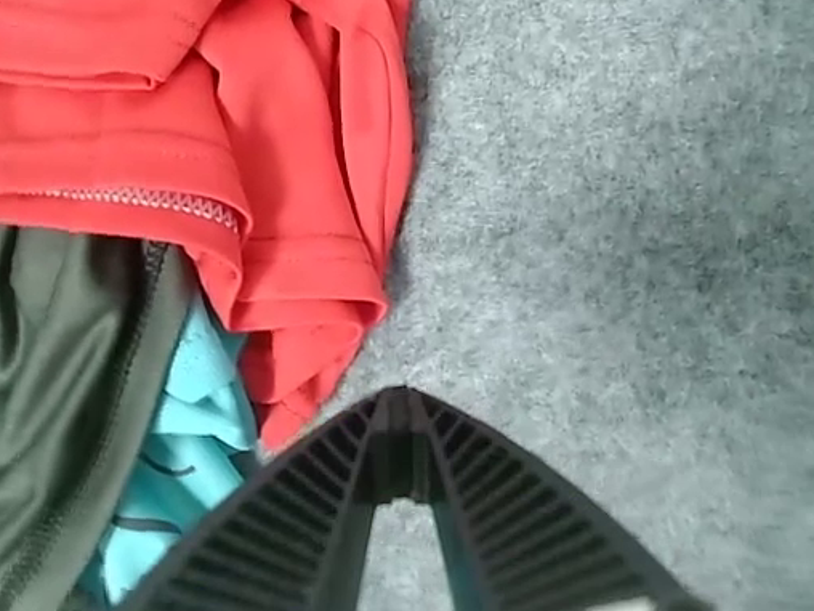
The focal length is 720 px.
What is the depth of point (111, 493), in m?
0.197
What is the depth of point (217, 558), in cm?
8.4
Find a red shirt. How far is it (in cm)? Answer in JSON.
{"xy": [173, 69], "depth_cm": 19.5}
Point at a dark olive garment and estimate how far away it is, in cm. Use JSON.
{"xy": [60, 323], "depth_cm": 18.6}
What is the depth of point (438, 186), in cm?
22.1
